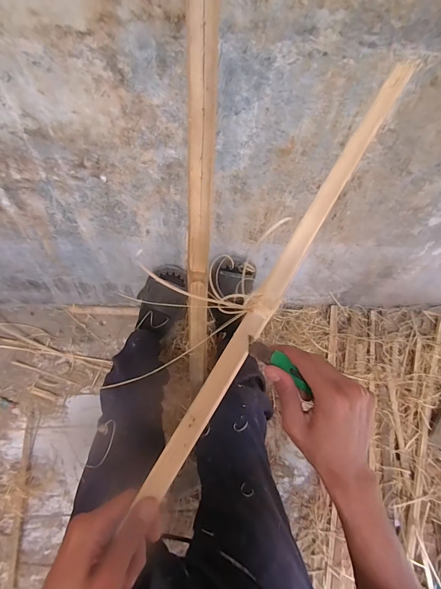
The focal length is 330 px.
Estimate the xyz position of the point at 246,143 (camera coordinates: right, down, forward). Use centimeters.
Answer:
(5.2, -29.8, 65.1)

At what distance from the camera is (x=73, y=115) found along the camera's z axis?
23.52 inches

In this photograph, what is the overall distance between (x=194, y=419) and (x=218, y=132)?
1.745 ft

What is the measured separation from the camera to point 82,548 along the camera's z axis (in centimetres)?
29.1

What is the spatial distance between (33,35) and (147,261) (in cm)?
53.3

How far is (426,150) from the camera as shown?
0.680m

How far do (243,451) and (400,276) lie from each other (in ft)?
2.599

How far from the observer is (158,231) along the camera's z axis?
0.856 metres

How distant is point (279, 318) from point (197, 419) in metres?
0.790

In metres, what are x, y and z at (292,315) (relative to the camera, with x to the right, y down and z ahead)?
(0.241, 0.068, 1.096)

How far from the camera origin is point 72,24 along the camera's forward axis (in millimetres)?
487

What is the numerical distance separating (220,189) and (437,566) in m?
1.022

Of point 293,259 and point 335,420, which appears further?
point 293,259

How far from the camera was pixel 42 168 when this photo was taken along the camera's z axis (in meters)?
0.684

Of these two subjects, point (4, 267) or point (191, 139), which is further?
point (4, 267)

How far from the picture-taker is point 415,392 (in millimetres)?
986

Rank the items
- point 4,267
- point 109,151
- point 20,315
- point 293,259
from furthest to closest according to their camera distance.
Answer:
1. point 20,315
2. point 4,267
3. point 109,151
4. point 293,259

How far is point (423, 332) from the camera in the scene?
43.75 inches

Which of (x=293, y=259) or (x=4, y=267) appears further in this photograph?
(x=4, y=267)

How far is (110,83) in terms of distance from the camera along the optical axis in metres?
0.556

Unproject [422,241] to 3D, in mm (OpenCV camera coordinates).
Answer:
(553, -146, 905)

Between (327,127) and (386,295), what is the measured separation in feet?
2.348

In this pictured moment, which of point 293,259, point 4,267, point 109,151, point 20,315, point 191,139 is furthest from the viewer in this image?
point 20,315
